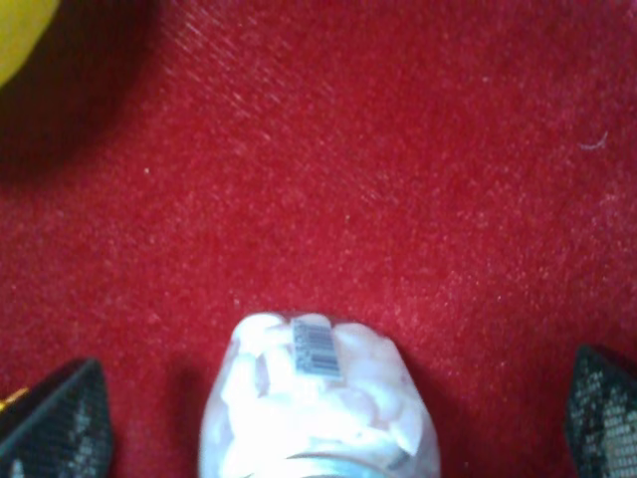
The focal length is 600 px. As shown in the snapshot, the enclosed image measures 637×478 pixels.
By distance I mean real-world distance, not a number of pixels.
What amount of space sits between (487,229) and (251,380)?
0.07 metres

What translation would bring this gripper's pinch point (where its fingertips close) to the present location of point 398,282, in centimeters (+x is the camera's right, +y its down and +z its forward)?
(1.6, -2.1, 3.0)

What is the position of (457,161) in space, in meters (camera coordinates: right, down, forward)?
(0.034, -0.019, 0.146)

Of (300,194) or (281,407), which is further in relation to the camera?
(300,194)

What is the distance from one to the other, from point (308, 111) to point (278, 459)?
0.08 metres

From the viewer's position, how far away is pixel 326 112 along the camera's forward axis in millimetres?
144

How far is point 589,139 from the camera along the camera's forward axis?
0.15 m

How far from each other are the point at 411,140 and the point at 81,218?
8.2 centimetres

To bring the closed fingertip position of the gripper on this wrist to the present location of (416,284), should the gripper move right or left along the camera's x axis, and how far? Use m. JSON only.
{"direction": "right", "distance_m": 0.021}

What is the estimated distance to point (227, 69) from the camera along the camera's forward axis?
0.14m

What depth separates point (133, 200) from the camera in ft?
0.48

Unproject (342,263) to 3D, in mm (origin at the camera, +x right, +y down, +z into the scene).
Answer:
(7, 5, 149)

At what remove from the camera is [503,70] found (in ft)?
0.47

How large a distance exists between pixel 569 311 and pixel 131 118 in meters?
0.12

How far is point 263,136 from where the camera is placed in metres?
0.14

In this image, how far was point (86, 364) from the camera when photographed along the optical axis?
0.362 feet

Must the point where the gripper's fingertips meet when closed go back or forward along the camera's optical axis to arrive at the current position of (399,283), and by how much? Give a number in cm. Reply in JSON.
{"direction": "forward", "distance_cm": 3.0}

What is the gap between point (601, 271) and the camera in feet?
0.50

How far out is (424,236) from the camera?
14.8 centimetres

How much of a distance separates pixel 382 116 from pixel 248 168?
35 millimetres

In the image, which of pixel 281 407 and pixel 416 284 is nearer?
pixel 281 407

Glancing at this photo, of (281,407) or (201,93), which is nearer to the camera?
(281,407)

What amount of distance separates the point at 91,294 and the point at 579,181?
4.84 inches

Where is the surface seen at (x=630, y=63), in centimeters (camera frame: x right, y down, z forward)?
(7.5, -4.3, 14.5)

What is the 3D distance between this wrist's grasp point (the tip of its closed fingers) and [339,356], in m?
0.008
